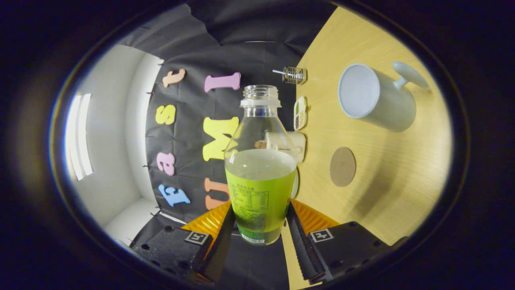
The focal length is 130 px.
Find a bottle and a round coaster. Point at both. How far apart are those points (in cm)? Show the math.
Bottle: pixel (260, 155), depth ≈ 9.3 cm
Round coaster: pixel (342, 168), depth ≈ 27.7 cm
Difference in the image plane ≈ 21.4 cm
Depth difference = 27.7 − 9.3 = 18.4 cm
Distance = √(difference in the image plane² + depth difference²) = √(21.4² + 18.4²) = 28.2 cm
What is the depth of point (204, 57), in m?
0.738
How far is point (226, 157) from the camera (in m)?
0.101
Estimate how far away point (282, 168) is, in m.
0.095
